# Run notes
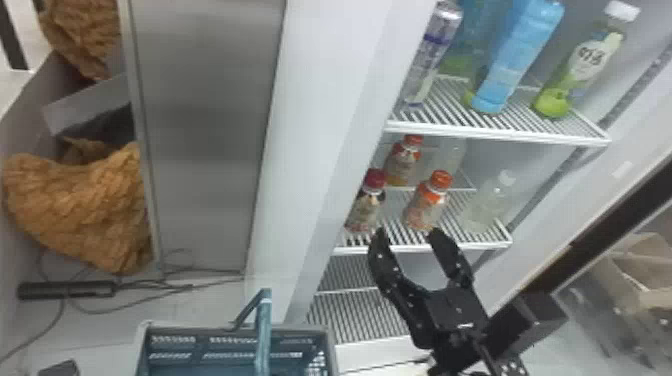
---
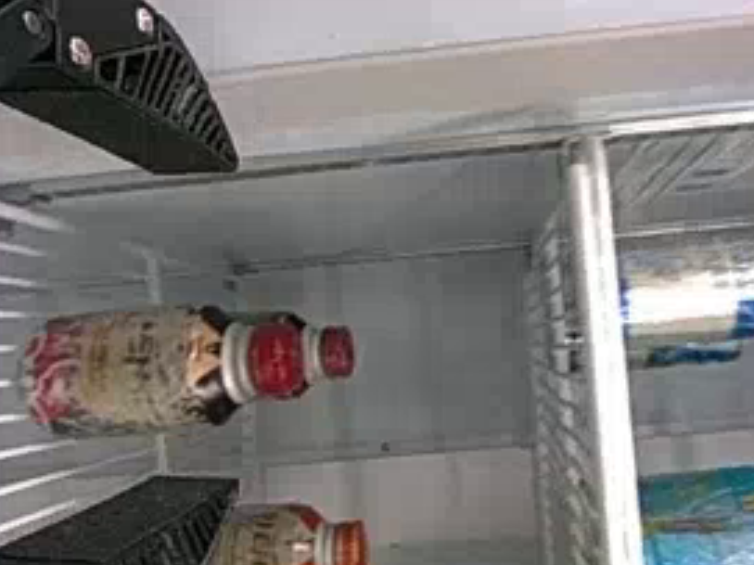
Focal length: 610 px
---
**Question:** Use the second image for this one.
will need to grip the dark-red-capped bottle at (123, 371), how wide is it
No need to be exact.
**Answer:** Around 0.06 meters across.

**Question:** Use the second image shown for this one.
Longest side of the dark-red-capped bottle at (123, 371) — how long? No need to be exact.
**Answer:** Maybe 0.14 meters.

